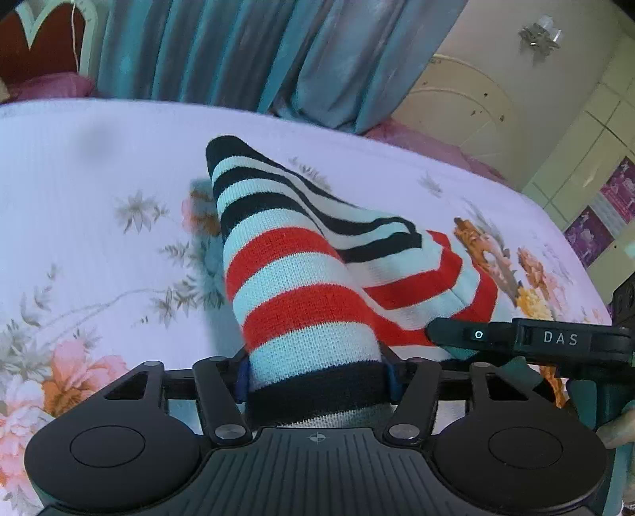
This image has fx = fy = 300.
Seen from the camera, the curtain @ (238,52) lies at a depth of 96.8 centimetres.
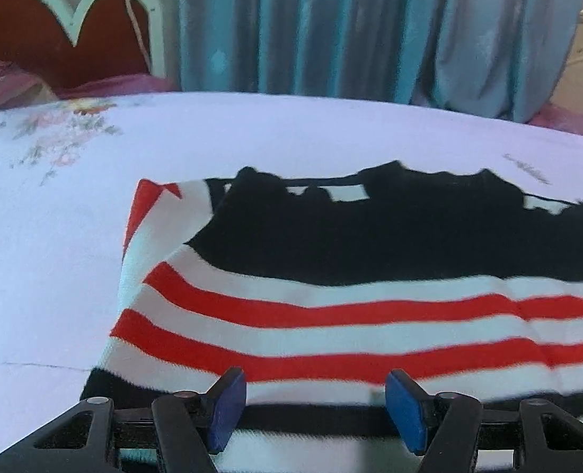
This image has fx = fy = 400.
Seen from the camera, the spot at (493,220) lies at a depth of 28.5 centimetres.
